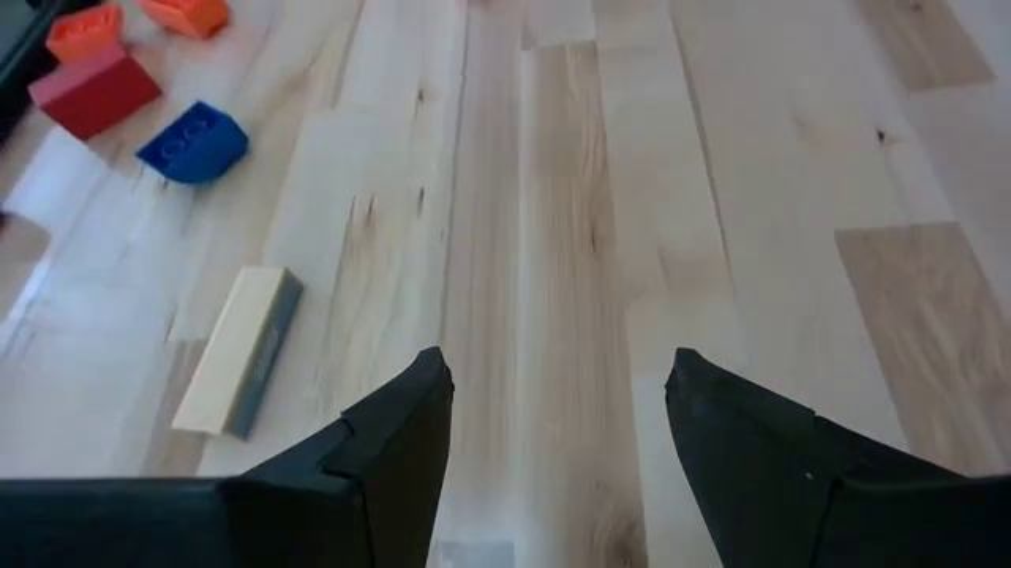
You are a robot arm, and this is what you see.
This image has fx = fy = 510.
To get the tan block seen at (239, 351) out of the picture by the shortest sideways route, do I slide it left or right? Left.
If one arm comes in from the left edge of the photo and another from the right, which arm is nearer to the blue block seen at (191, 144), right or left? Left.
